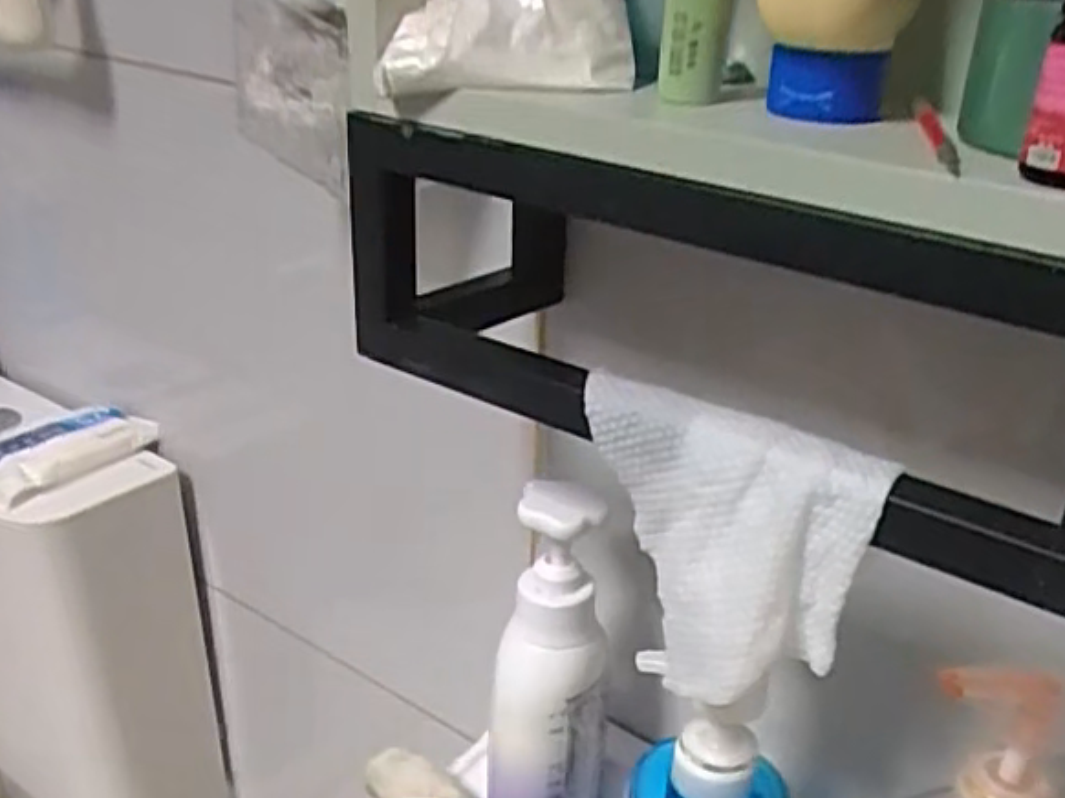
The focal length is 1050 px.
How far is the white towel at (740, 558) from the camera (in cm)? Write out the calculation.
Edge pixels: (703, 400), (703, 705)
Physical size: about 10.8 cm
Apparent size = 705 - 400 = 305 px
Depth = focal length * physical size / apparent size = 1050 * 10.8 / 305 = 37.2 cm
